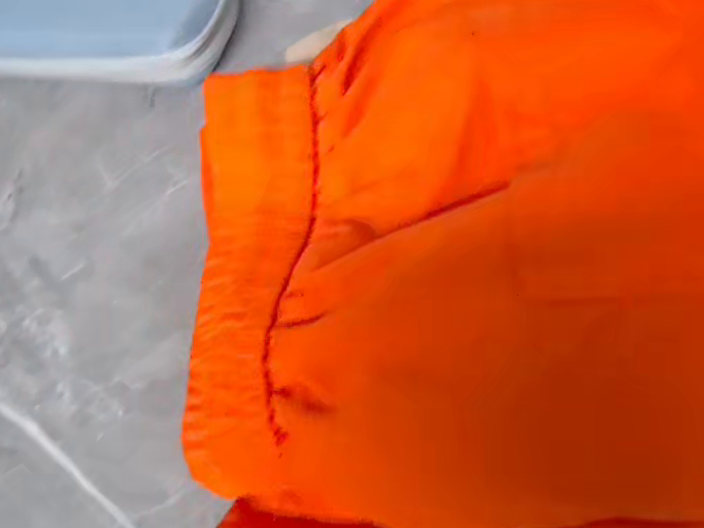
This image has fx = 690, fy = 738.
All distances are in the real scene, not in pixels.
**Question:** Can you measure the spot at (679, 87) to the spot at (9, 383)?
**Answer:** 305 mm

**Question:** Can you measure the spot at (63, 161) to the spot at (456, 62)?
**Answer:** 234 mm

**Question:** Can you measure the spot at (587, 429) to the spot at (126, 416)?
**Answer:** 199 mm

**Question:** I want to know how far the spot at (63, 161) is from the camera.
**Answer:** 377 mm

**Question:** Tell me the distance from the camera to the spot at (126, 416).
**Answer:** 304 mm

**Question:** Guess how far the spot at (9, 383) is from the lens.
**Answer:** 321 mm

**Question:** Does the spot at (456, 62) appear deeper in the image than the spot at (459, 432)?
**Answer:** yes

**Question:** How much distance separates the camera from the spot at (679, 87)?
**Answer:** 242 mm

